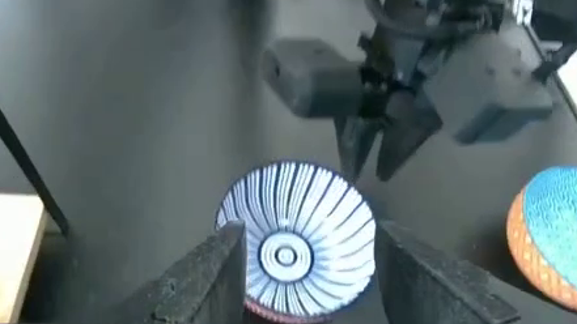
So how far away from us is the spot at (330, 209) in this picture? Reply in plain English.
Roughly 34.9cm from the viewpoint.

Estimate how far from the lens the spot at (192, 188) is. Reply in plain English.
Around 36.9cm.

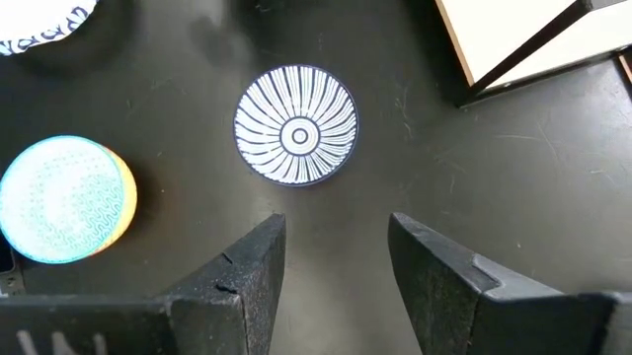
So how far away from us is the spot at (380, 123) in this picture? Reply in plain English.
Roughly 36.2cm from the viewpoint.

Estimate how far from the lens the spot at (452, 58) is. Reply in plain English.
Around 37.1cm.

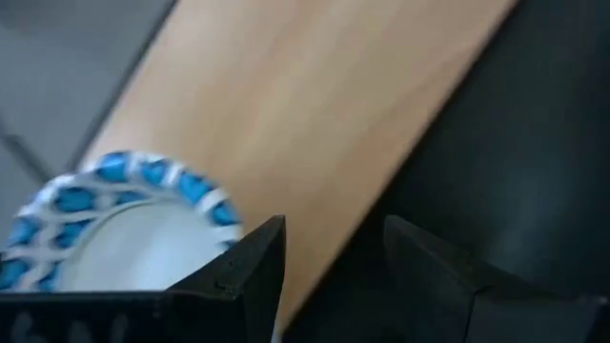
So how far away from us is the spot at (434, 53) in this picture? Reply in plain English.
Roughly 17.9cm from the viewpoint.

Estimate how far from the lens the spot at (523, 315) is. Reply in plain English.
Around 4.7cm.

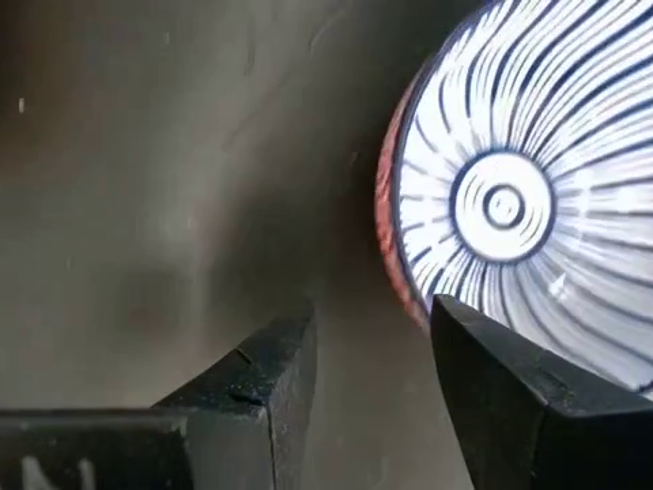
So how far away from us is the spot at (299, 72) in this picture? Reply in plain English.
Roughly 15.7cm from the viewpoint.

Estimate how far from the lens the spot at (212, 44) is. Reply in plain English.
Around 15.2cm.

